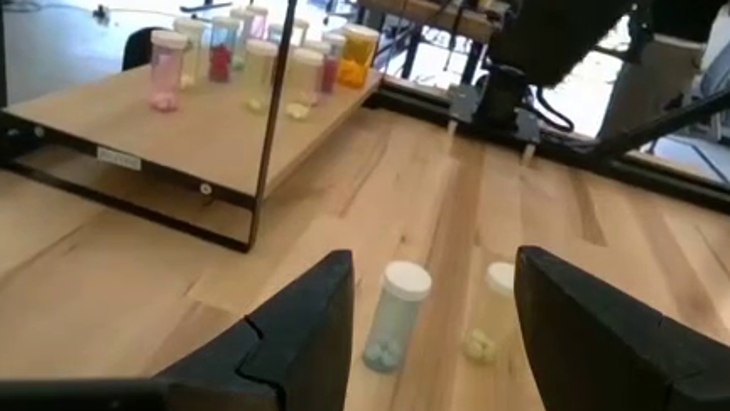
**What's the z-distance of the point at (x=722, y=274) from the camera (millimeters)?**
Approx. 549 mm.

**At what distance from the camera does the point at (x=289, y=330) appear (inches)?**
Approx. 2.8 in.

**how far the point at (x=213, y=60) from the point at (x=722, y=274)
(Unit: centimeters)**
Approx. 55.6 cm.

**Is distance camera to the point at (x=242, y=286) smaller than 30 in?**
Yep.

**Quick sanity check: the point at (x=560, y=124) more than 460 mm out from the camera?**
Yep.

